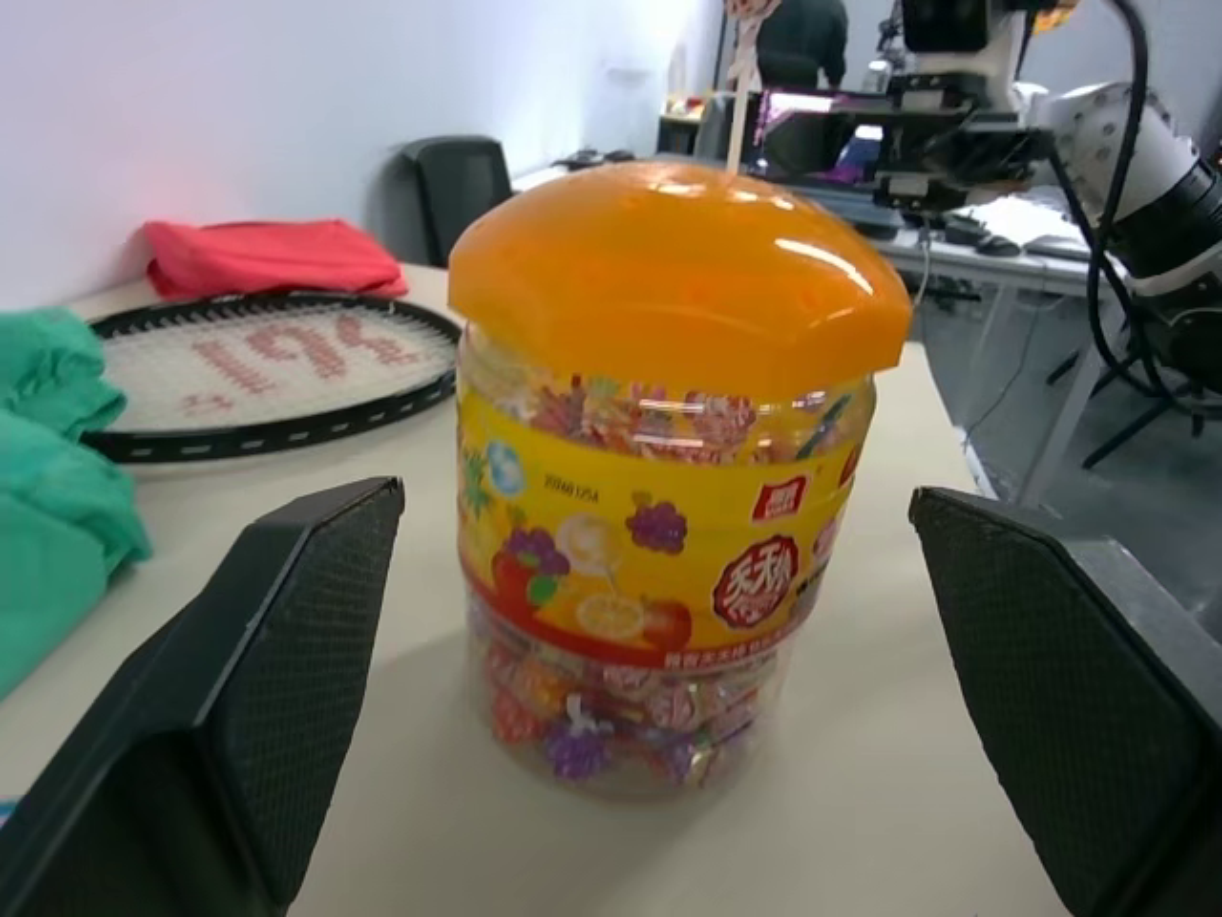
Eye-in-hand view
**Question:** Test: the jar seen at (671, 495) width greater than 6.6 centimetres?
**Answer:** yes

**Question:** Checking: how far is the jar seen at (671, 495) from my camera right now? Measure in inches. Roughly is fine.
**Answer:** 7 inches

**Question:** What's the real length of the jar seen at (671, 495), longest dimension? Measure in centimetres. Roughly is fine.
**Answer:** 19 centimetres

